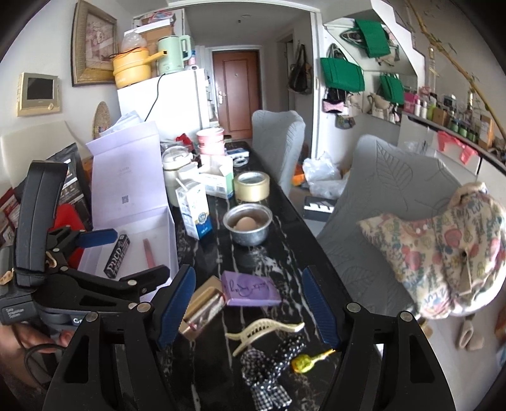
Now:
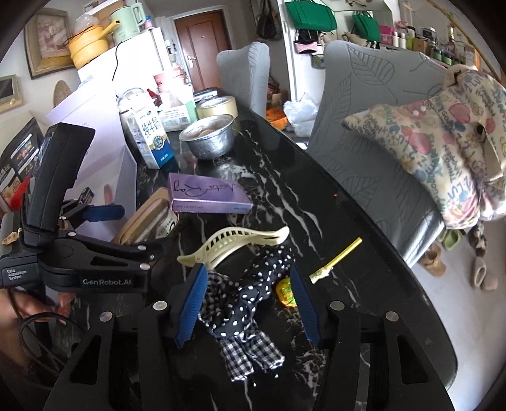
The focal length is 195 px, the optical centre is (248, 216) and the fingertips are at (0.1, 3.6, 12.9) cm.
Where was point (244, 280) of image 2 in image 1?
[276, 358]
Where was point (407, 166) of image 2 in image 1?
[398, 277]
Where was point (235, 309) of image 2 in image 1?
[271, 374]
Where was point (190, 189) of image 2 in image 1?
[241, 289]
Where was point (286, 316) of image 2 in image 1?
[294, 377]
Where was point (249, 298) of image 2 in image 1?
[278, 368]
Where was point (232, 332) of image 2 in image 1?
[265, 385]
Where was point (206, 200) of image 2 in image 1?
[252, 299]
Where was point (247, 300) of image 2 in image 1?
[277, 369]
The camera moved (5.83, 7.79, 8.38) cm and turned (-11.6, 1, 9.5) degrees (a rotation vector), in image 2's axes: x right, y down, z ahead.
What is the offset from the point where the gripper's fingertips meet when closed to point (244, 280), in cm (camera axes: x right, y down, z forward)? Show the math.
In image 1: (276, 358)
Lens distortion: too large to triangulate
Estimated depth ≈ 13.7 cm
Right of the camera ≈ -0.4 cm
Down from the camera ≈ 4.7 cm
Offset = (right, down, depth) − fingertips = (-0.4, 4.7, 13.7) − (0.1, 3.6, 12.9) = (-0.5, 1.1, 0.8) cm
Between the fingers? maybe
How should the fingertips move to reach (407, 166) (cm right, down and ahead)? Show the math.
In image 1: (398, 277)
Lens distortion: too large to triangulate
Estimated depth ≈ 19.5 cm
Right of the camera ≈ 21.6 cm
Down from the camera ≈ -6.7 cm
Offset = (right, down, depth) − fingertips = (21.6, -6.7, 19.5) − (0.1, 3.6, 12.9) = (21.5, -10.3, 6.6) cm
Between the fingers? no
